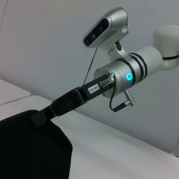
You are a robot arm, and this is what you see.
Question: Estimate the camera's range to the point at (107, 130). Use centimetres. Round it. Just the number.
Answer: 77

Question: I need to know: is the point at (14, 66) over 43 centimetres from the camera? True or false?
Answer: True.

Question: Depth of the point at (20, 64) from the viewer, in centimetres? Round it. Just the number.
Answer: 88

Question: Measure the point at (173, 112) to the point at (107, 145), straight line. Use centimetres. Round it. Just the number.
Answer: 28

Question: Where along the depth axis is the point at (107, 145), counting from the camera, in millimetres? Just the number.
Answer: 652

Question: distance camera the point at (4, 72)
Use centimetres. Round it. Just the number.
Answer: 89

